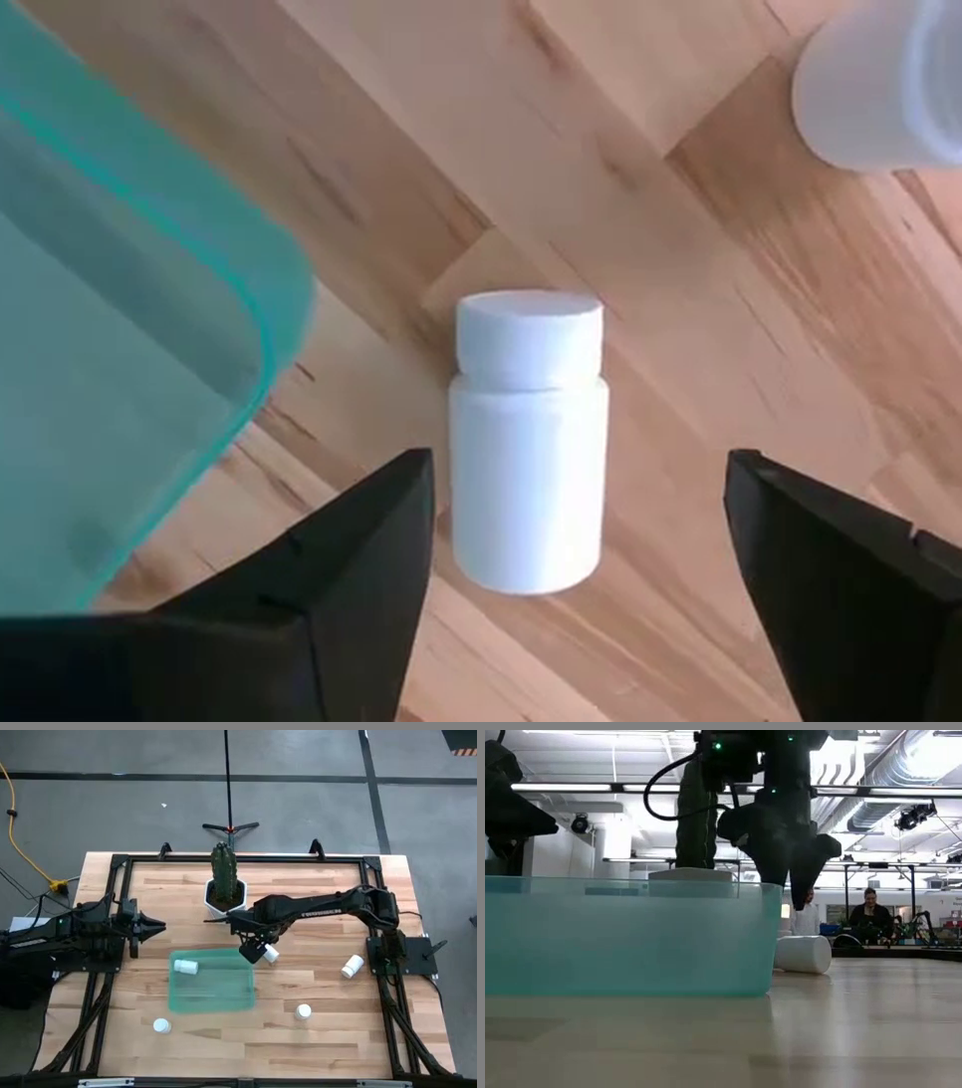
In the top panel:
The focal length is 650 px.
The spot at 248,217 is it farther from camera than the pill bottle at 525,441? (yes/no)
Yes.
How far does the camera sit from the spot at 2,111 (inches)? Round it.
About 7 in.
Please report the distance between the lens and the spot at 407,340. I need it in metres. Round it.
About 0.19 m.
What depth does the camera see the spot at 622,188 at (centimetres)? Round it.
About 17 cm.
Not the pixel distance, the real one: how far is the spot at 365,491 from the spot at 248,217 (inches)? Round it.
About 4 in.
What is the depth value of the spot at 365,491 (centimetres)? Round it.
About 9 cm.
